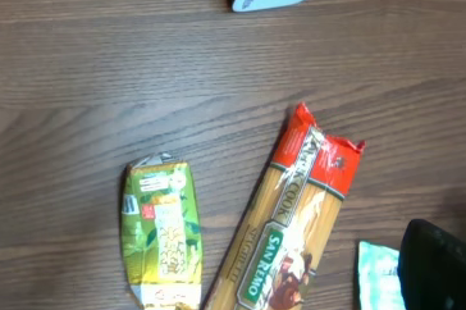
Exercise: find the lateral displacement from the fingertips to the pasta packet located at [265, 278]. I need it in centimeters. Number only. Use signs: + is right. 7.9
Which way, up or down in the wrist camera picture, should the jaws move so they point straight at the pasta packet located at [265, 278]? down
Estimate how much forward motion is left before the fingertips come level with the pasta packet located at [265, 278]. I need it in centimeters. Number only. 19.3
